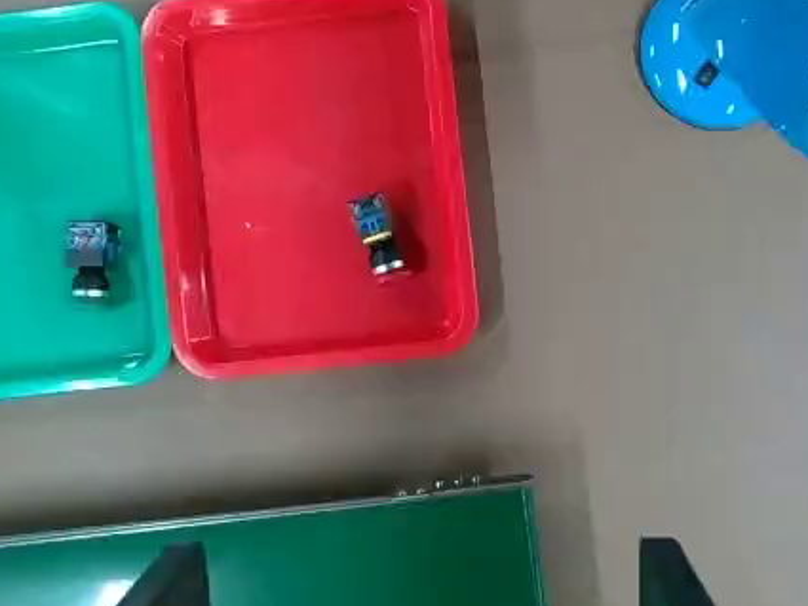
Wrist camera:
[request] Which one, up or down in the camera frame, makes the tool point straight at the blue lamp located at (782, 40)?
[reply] Looks like up.
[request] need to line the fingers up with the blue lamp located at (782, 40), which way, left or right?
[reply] Right.
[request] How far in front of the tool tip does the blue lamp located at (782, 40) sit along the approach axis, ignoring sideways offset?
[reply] 20.5 cm ahead.
